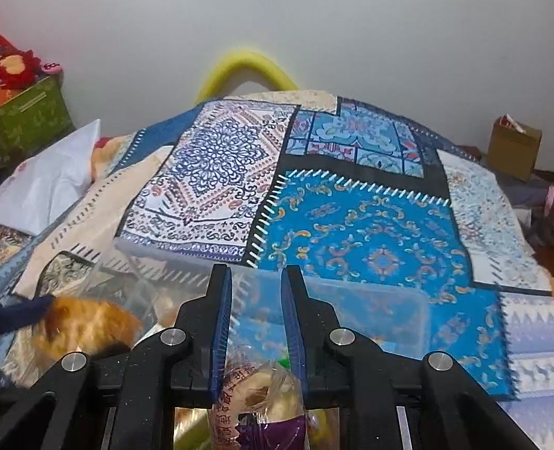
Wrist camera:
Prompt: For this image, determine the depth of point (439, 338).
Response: Point (439, 338) sits about 23.4 centimeters away.

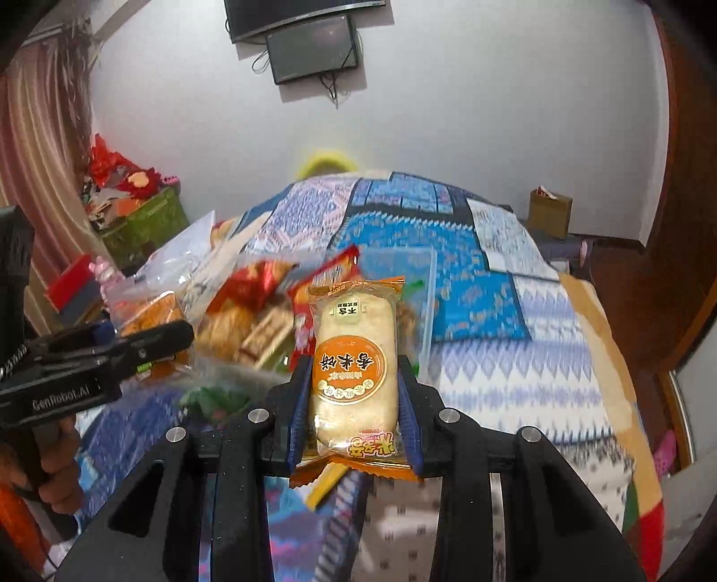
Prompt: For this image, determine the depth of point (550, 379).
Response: Point (550, 379) sits about 19.9 centimeters away.

